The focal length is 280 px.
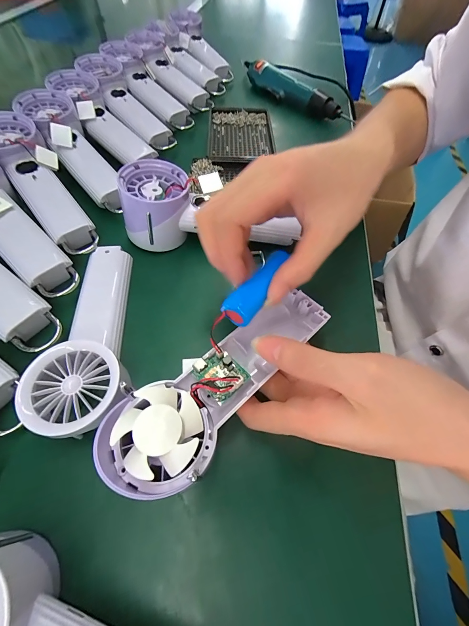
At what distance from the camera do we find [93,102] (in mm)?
356

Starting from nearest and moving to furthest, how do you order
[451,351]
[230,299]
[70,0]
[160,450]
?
1. [160,450]
2. [230,299]
3. [451,351]
4. [70,0]

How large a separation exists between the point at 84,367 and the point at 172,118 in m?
0.39

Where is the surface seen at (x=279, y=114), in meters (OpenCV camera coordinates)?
(0.079, -0.344, 0.482)

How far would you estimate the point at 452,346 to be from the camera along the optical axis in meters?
0.24

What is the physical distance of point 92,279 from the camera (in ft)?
0.82

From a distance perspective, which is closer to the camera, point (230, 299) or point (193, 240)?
point (230, 299)

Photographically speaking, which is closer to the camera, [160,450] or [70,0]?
[160,450]

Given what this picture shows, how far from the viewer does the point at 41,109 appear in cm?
33.7

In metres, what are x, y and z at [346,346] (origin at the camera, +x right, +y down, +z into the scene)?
(0.106, 0.031, 0.261)

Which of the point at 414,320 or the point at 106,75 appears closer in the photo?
the point at 414,320

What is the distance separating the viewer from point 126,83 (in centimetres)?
41.3

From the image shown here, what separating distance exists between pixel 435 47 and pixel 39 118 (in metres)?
0.43

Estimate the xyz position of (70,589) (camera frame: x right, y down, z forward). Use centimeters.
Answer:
(-8.7, 14.6, 14.7)

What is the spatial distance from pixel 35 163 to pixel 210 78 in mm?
360

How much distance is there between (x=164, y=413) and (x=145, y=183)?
0.21 metres

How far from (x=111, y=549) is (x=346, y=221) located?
250 mm

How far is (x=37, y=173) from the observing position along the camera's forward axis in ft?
0.95

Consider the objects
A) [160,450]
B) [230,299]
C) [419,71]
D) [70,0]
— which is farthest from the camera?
[70,0]

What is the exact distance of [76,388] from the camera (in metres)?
0.18

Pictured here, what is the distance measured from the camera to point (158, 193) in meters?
0.26

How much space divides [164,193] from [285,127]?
344 millimetres

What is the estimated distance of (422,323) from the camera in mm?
274
